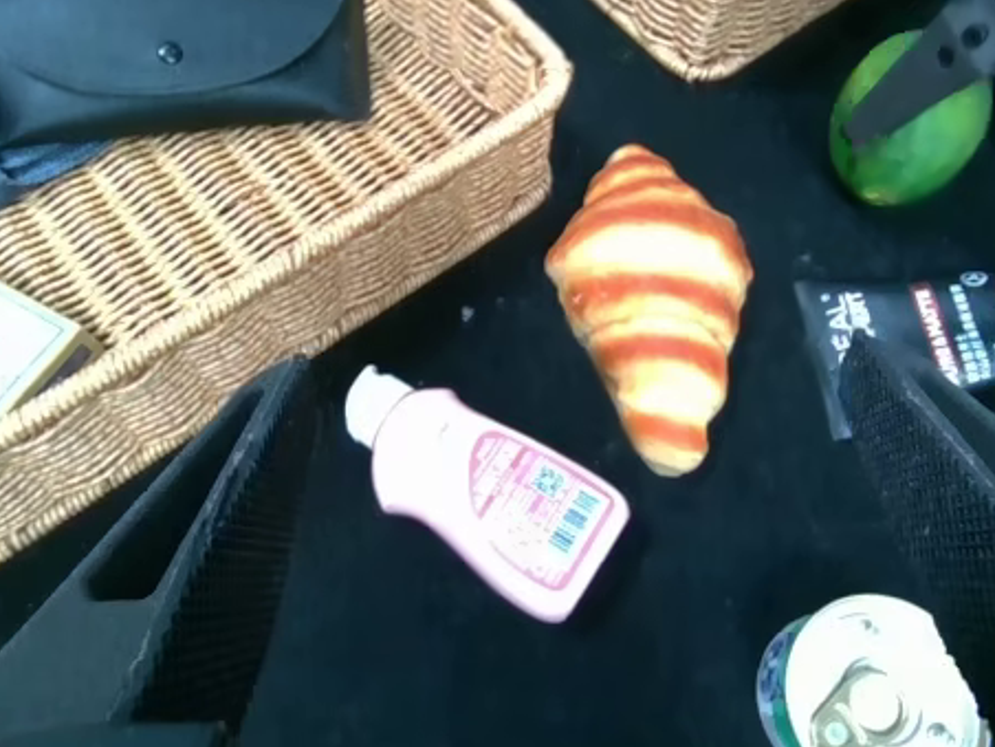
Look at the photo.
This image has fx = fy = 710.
End to end, the pink bottle at (x=518, y=507) spans about 110 mm.
The camera's distance to the can at (x=866, y=701) comes out to 228 mm.
The physical width of the croissant at (x=650, y=272) comes out to 76 mm.
The image puts the croissant at (x=650, y=272) at a depth of 276 mm.
Side to side, the width of the pink bottle at (x=518, y=507) is about 45 mm.
The straight-line distance between the can at (x=866, y=701) and the croissant at (x=650, y=272) is 166 mm.
